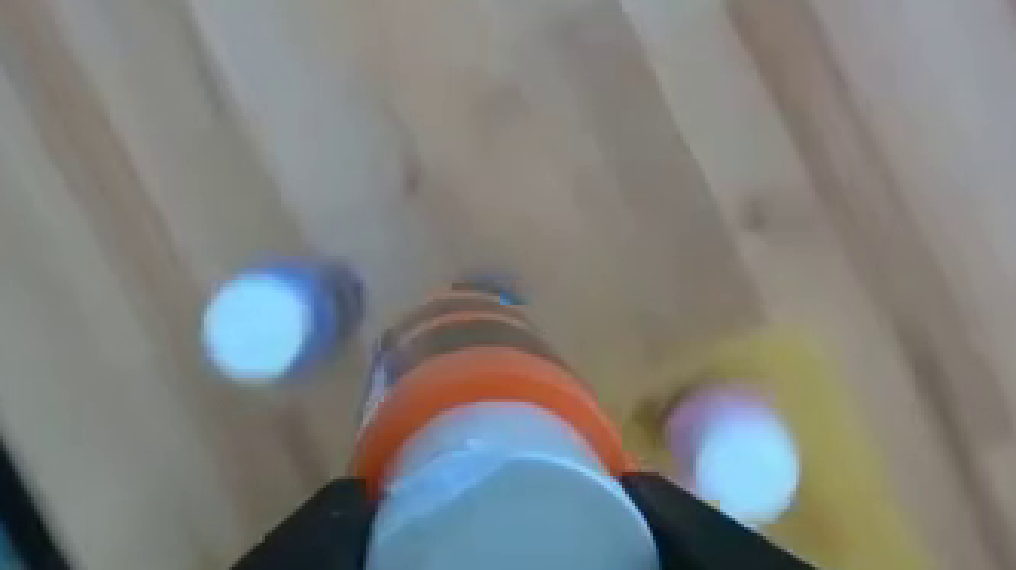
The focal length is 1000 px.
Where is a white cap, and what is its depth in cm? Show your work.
Location: (260, 318)
Edge pixels: (232, 375), (282, 277)
Span in the image = √((282 - 232)² + (375 - 277)²) = 110 px
True span ≈ 2.9 cm
Depth = focal length × true span / span in the image = 1000 × 2.9 / 110 = 26.4 cm
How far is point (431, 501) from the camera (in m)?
0.090
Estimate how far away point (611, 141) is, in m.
0.344
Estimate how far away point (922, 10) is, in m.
0.329
